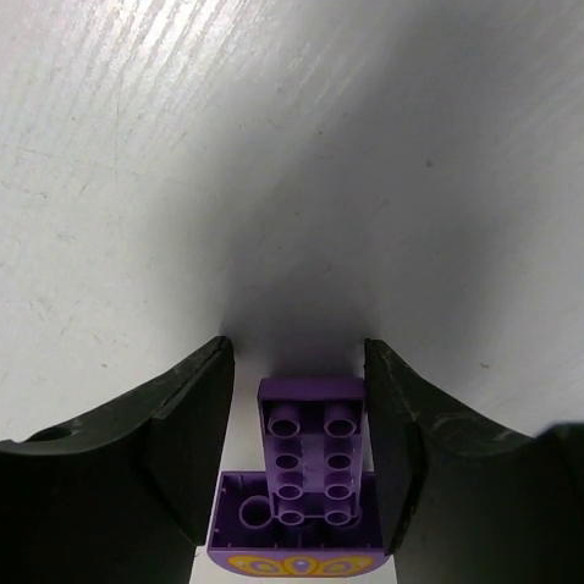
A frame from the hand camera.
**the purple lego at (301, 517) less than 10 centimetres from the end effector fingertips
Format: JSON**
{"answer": true}

